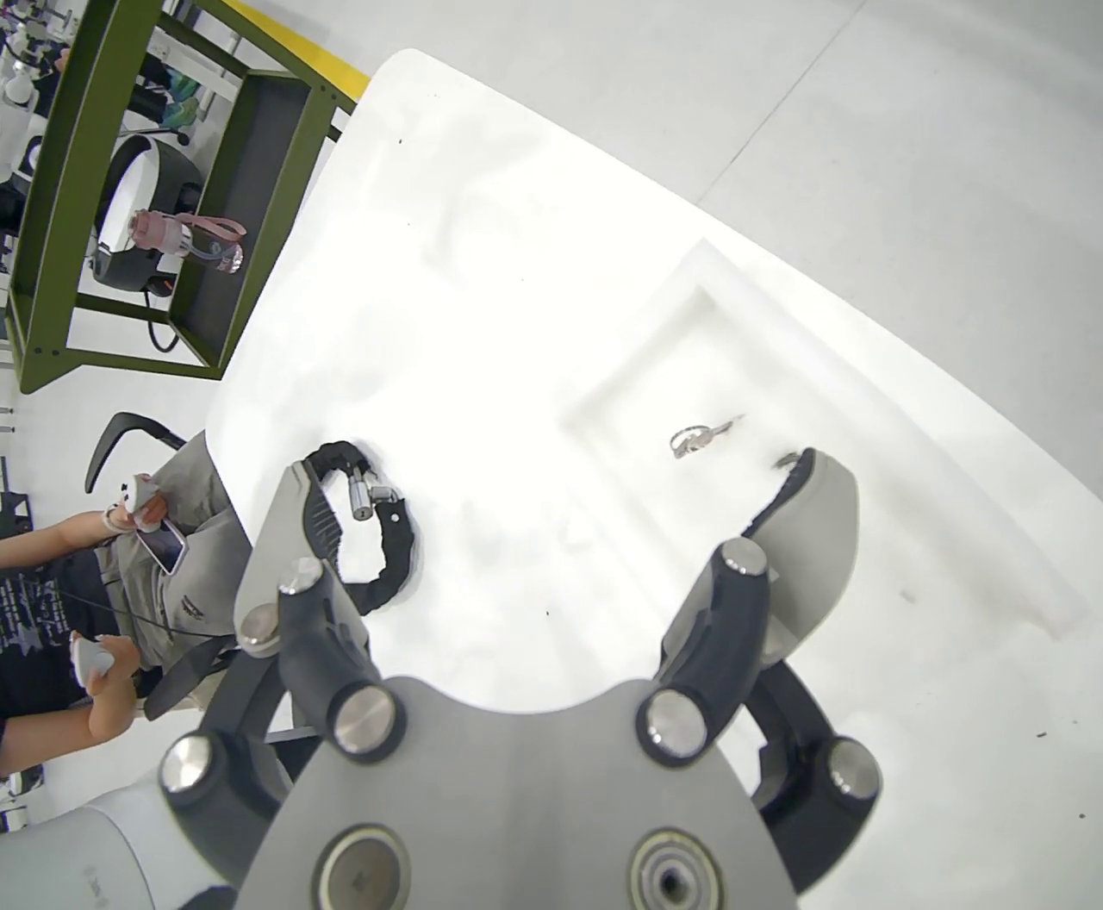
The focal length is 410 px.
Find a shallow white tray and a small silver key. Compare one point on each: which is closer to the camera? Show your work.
Shallow white tray: pixel (950, 484), depth ≈ 20.3 cm
Small silver key: pixel (699, 439), depth ≈ 26.7 cm
Comparison: 20.3 < 26.7
Answer: shallow white tray
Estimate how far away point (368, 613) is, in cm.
39.9
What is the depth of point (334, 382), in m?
0.459
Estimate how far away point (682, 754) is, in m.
0.053
